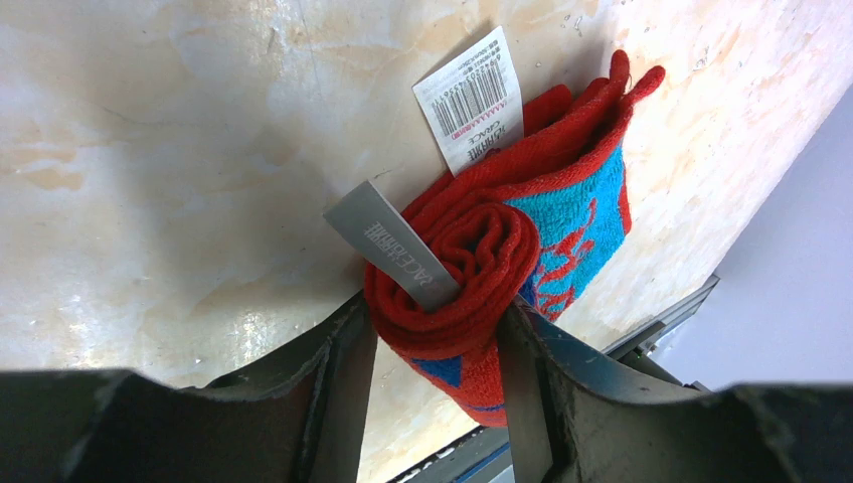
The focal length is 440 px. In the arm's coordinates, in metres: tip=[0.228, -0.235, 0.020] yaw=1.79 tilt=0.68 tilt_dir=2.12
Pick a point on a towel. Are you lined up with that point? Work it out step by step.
Towel: pixel (522, 223)
Going straight down, the gripper lands at: (433, 297)
Offset right in the picture ~ 0.022 m
Offset up in the picture ~ 0.030 m
Picture right, in the arm's axes = (cos(yaw), sin(yaw)) = (cos(1.79), sin(1.79)) = (-0.217, 0.976)
Picture up, in the arm's axes = (-sin(yaw), cos(yaw)) = (-0.976, -0.217)
Move = offset right * picture right + offset up * picture up = 0.022 * (-0.217, 0.976) + 0.030 * (-0.976, -0.217) = (-0.034, 0.015) m
Target = tip + move = (0.228, -0.235) + (-0.034, 0.015) = (0.194, -0.220) m
Distance to move = sqrt((-0.034)**2 + 0.015**2) = 0.037 m
Lined up (within 0.02 m)? 0.037 >= 0.02, so no
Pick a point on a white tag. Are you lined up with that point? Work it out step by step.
White tag: pixel (469, 95)
Going straight down, the gripper lands at: (433, 297)
Offset right in the picture ~ 0.021 m
Offset up in the picture ~ 0.062 m
Picture right, in the arm's axes = (cos(yaw), sin(yaw)) = (cos(1.79), sin(1.79)) = (-0.217, 0.976)
Picture up, in the arm's axes = (-sin(yaw), cos(yaw)) = (-0.976, -0.217)
Move = offset right * picture right + offset up * picture up = 0.021 * (-0.217, 0.976) + 0.062 * (-0.976, -0.217) = (-0.065, 0.007) m
Target = tip + move = (0.228, -0.235) + (-0.065, 0.007) = (0.163, -0.228) m
Distance to move = sqrt((-0.065)**2 + 0.007**2) = 0.065 m
Lined up (within 0.02 m)? 0.065 >= 0.02, so no
